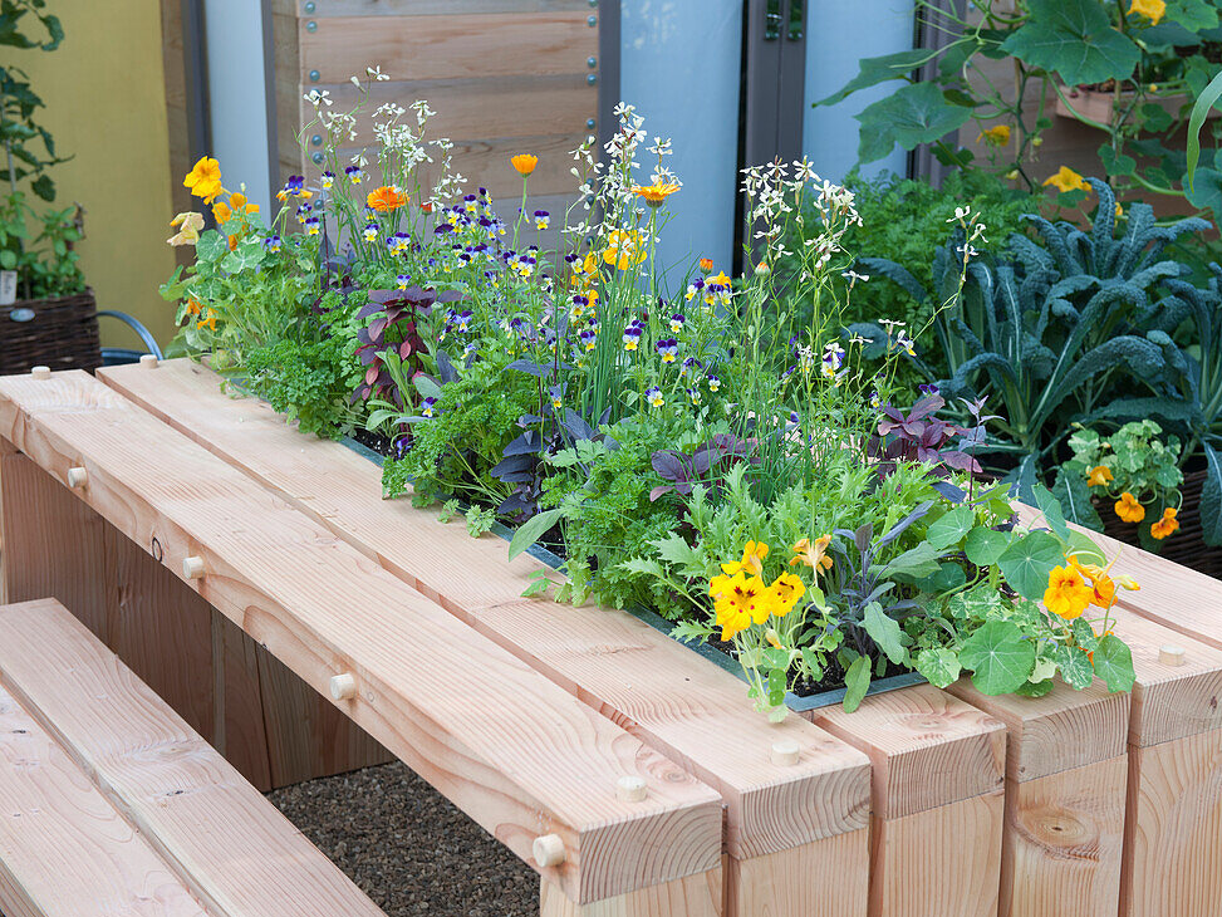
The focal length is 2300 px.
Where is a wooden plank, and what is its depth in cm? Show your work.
Location: (533, 623)
Edge pixels: (111, 368), (864, 824)
Size in the image = √((864 - 111)² + (824 - 368)²) = 880 px
True size ≈ 115.0 cm
Depth = focal length × true size / size in the image = 2300 × 115.0 / 880 = 300.6 cm
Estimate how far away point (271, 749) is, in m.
4.22
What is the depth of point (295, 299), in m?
3.80
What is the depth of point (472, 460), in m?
3.43
